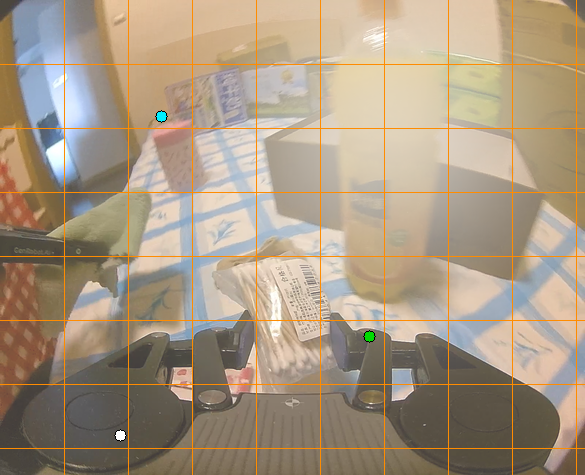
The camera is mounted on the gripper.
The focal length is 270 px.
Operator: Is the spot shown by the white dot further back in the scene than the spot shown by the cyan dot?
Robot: No.
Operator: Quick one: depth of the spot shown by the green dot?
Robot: 9.4 cm.
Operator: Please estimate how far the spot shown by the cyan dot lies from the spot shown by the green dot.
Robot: 172.5 cm.
